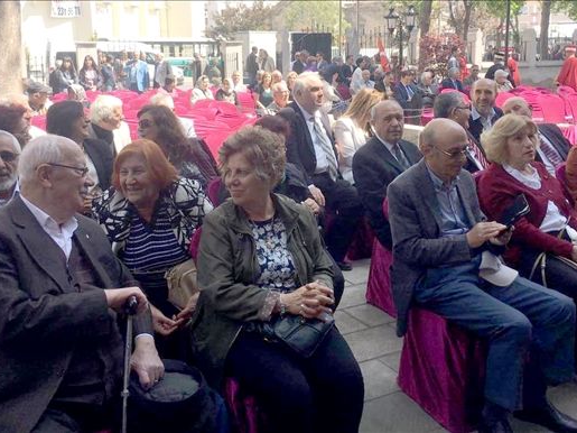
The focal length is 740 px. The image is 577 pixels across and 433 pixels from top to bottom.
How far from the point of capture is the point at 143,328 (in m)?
2.96

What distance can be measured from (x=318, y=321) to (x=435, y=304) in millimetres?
839

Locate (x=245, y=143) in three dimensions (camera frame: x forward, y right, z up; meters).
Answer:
(3.28, -0.19, 0.32)

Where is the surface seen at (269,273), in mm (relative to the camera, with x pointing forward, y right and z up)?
(3192, -82, -243)

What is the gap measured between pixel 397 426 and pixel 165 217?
1.52m

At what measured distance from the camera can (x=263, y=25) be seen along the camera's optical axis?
4851cm

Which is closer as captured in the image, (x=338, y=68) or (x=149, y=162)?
(x=149, y=162)

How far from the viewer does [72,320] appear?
2.50 m

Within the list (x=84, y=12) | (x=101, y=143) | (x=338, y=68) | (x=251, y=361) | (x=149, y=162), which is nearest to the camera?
(x=251, y=361)

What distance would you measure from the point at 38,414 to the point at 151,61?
23.3 meters

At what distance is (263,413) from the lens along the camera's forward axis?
10.0 ft

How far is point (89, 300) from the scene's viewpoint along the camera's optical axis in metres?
2.55

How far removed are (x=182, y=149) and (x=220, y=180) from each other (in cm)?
39

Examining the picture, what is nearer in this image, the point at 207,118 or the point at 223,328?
the point at 223,328

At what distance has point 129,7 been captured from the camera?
6407 centimetres

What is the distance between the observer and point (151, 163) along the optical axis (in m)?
3.56

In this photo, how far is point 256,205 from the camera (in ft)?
10.7

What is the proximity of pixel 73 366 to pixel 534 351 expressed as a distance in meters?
2.23

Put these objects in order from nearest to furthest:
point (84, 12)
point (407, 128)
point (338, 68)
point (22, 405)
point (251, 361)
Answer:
point (22, 405), point (251, 361), point (407, 128), point (338, 68), point (84, 12)

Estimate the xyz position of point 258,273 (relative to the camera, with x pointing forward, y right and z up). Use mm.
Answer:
(3167, -129, -241)

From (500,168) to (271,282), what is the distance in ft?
5.30

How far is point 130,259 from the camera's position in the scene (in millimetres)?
3531

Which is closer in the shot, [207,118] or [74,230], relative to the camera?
[74,230]
